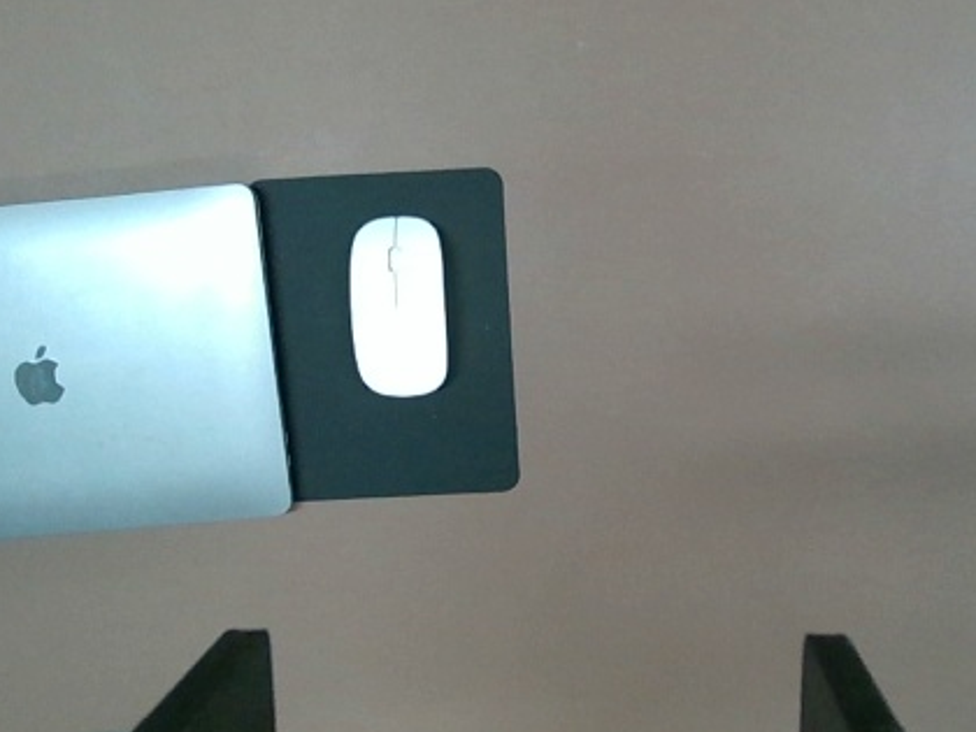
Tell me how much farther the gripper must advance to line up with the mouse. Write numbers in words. Four hundred ten millimetres
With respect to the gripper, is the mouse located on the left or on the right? Left
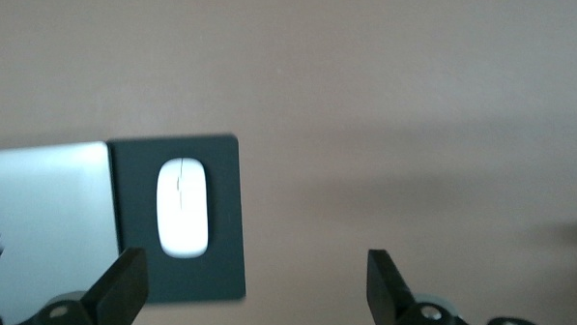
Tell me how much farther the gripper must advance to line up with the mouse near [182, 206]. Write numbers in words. Two hundred seventy-nine millimetres
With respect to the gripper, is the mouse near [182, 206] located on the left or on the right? Left
